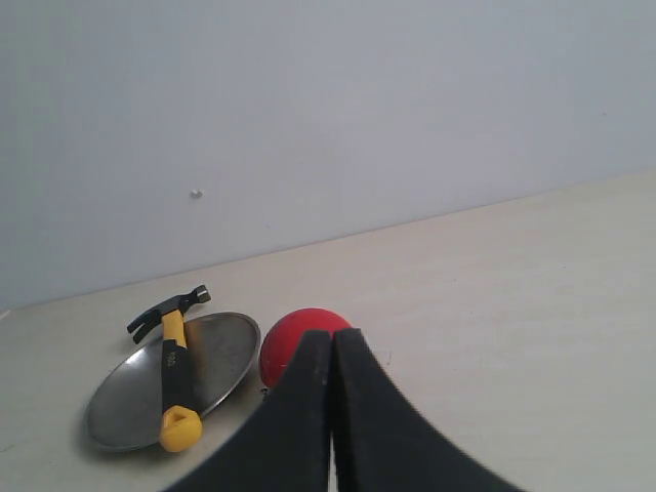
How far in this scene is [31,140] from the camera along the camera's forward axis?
77.5 cm

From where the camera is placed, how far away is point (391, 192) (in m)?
0.682

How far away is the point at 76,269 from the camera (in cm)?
90.3

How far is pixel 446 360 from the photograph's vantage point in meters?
0.440

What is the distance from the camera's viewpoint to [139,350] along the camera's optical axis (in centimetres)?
62.0

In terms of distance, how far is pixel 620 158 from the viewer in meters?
0.594

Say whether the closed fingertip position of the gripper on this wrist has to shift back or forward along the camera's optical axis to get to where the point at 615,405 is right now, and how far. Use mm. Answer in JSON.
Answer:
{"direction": "forward", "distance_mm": 225}

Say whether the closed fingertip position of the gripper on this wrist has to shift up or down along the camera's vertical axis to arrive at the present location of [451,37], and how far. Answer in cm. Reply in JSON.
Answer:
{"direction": "up", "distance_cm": 24.5}

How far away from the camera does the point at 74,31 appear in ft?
2.180

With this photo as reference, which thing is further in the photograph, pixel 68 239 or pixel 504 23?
pixel 68 239

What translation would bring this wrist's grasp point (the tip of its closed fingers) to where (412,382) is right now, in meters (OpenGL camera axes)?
(0.072, -0.099, -0.311)

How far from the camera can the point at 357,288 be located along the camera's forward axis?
59.6 cm

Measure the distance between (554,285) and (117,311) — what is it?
2.083 ft

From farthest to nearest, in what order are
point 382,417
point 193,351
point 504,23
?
1. point 193,351
2. point 504,23
3. point 382,417

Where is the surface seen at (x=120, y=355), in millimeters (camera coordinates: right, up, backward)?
(-268, -167, -663)

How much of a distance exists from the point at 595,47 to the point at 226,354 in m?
0.519

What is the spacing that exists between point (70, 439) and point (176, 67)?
454 millimetres

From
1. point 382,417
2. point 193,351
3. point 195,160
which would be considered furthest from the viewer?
point 195,160

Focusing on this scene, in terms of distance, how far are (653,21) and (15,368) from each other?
3.006 ft

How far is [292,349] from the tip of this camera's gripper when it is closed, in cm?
30.9

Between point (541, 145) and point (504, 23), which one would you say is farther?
point (541, 145)

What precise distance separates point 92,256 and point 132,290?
0.100 meters

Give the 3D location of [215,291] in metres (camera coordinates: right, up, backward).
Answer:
(-0.160, -0.093, -0.729)

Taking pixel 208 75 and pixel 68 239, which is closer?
pixel 208 75

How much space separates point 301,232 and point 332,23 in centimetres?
29.5

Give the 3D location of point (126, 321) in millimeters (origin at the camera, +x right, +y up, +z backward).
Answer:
(-295, -140, -751)

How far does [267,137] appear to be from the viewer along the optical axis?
0.682 meters
